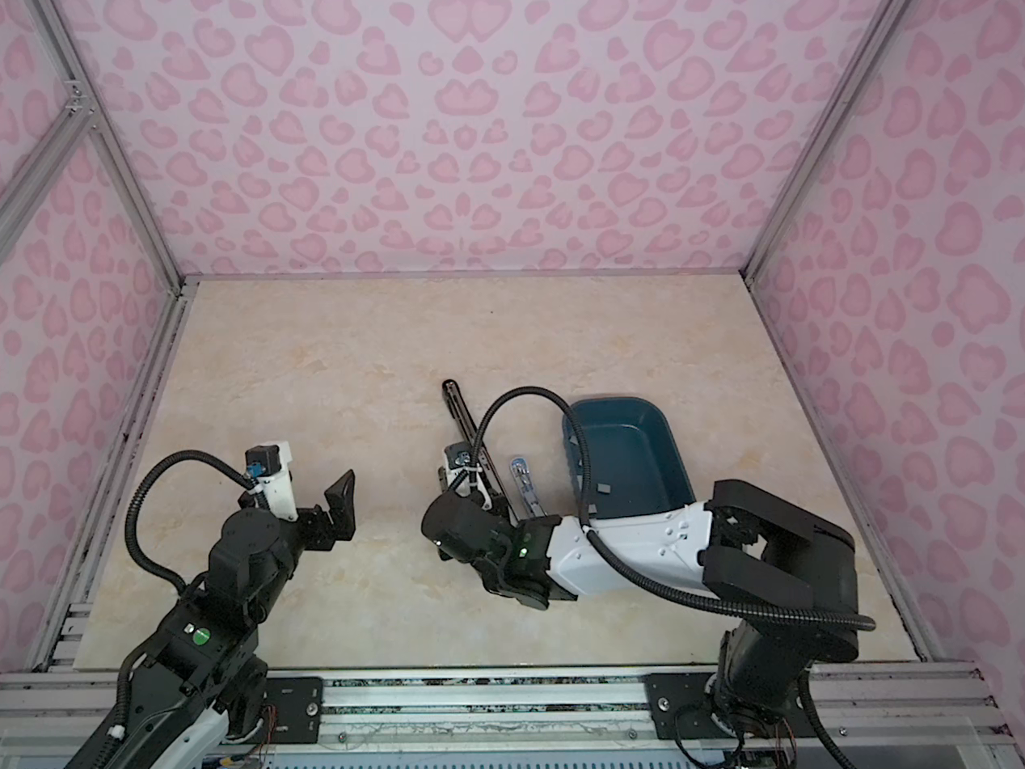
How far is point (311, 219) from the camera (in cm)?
116.5
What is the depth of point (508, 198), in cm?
113.1
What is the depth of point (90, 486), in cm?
98.9
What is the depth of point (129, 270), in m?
1.125
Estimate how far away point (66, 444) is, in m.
0.929
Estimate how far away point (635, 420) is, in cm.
95.7
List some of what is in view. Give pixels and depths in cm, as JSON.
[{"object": "aluminium diagonal frame bar", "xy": [34, 174], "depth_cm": 81.5}]
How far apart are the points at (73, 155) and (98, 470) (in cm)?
51.0
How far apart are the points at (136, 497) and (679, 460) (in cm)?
72.7
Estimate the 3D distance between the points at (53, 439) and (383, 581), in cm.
53.6
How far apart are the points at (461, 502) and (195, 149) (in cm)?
77.1
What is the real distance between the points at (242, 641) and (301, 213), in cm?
76.9
